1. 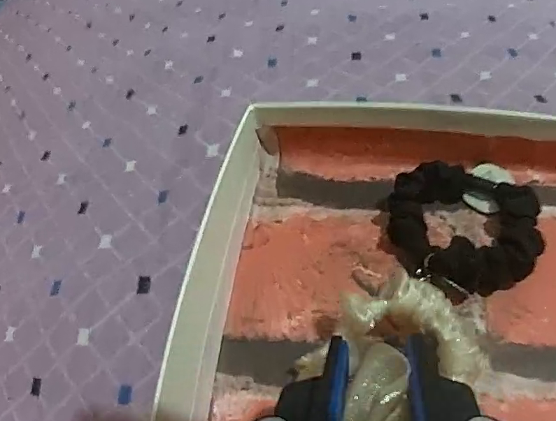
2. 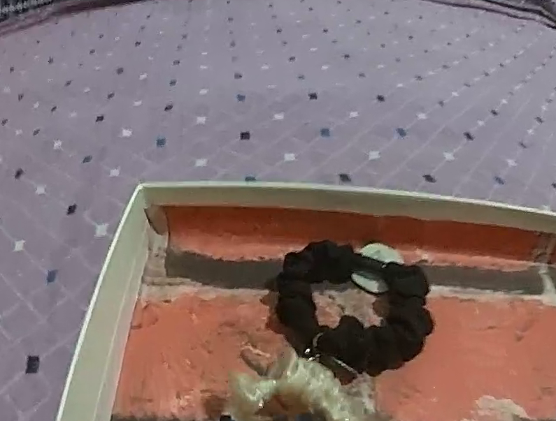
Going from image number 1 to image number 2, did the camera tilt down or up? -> Up.
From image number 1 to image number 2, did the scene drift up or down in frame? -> Down.
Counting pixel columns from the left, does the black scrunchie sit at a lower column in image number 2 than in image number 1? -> Yes.
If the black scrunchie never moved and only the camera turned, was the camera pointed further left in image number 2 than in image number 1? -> No.
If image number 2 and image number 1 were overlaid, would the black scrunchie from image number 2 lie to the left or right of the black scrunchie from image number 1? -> Left.
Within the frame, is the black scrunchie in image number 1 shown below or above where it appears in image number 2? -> Above.
